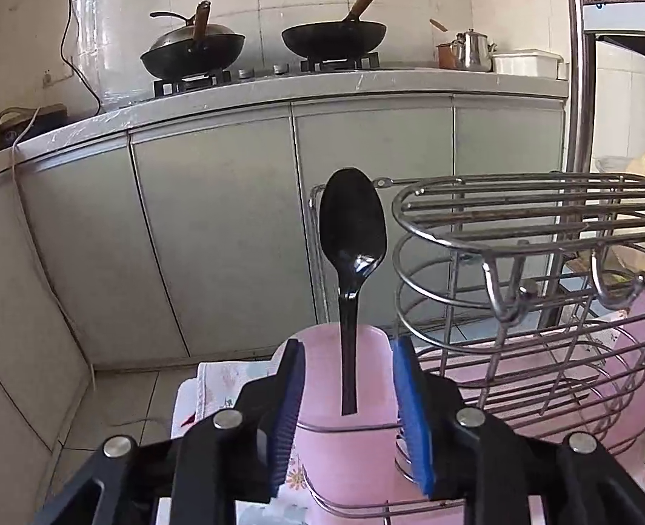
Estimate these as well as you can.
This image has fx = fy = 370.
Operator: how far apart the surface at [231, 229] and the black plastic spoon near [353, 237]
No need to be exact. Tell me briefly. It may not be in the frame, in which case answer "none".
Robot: They're about 762 mm apart.
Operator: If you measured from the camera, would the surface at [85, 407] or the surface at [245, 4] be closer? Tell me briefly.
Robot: Looks like the surface at [85, 407].
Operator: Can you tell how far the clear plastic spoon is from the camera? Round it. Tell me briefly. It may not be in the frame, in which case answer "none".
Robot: none
